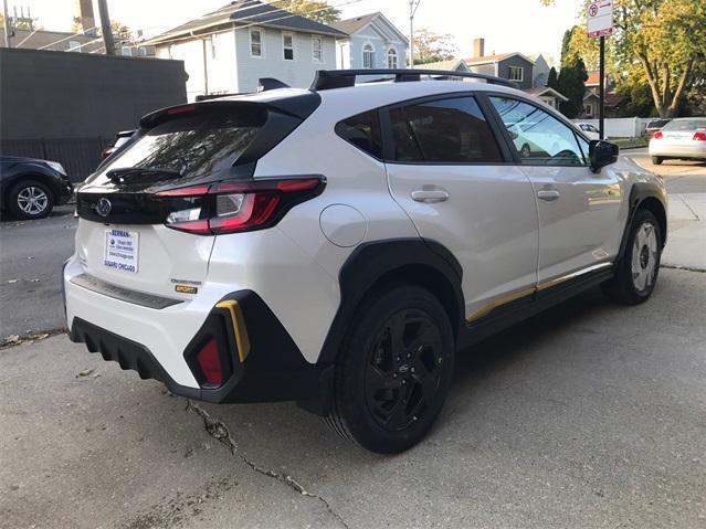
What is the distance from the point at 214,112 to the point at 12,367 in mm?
2614

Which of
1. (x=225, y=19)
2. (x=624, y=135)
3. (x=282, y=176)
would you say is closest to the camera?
(x=282, y=176)

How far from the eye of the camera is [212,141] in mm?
2773

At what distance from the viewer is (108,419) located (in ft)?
11.4

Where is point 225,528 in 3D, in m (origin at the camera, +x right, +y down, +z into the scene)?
(-0.51, 1.06, 2.50)

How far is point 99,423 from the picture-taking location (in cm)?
344

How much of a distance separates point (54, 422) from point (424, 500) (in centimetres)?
214

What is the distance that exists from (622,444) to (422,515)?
1.13 m

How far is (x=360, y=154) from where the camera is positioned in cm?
280

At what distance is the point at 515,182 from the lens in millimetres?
3563

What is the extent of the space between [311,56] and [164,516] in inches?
1338

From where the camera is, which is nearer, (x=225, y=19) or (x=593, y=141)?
(x=593, y=141)

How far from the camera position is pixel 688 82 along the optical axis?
43.2m

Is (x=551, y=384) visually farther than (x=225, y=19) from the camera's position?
No

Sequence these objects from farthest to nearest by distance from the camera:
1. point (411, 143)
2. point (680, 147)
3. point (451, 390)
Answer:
point (680, 147) > point (451, 390) > point (411, 143)

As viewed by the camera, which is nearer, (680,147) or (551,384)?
(551,384)

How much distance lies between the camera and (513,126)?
376 centimetres

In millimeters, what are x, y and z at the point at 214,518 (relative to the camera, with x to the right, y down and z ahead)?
(-571, 1051, 2572)

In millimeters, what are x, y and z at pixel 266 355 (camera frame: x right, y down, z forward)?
(-339, 356, 2446)

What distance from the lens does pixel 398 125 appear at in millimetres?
3048

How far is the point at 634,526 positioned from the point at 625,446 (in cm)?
62

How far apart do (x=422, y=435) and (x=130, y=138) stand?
7.43 ft

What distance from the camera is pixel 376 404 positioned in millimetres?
2813
